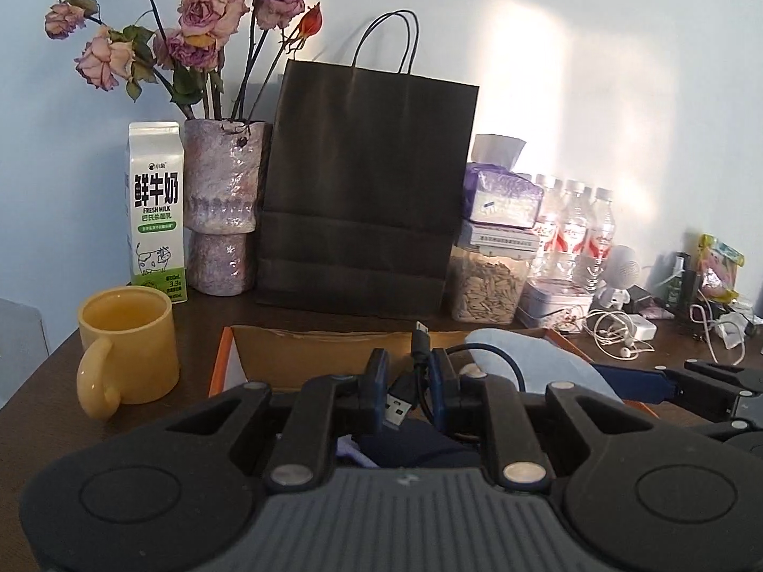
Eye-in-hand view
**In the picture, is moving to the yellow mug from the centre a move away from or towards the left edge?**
towards

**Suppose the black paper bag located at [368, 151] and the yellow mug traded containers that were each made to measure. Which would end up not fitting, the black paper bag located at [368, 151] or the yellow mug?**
the black paper bag

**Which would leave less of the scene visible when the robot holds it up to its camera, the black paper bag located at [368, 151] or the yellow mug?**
the black paper bag

